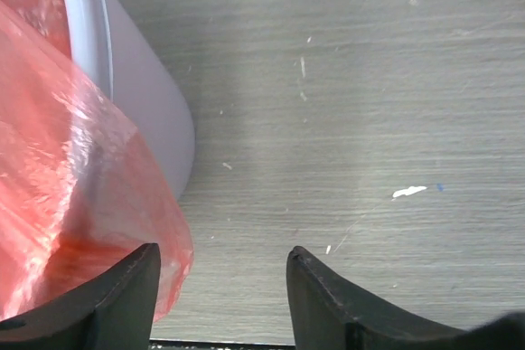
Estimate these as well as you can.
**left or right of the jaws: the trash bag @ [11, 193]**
Left, judging by the image.

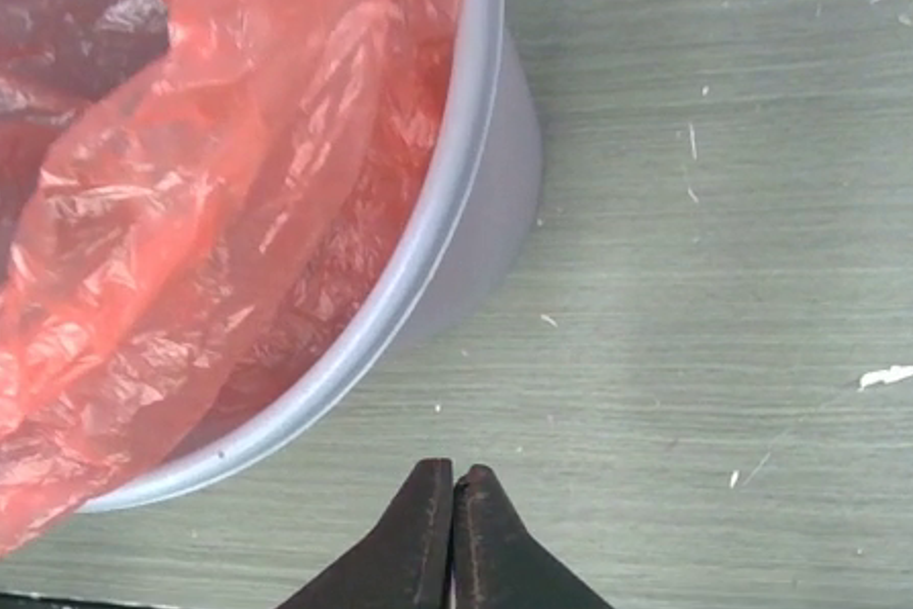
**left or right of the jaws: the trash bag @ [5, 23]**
Left, judging by the image.

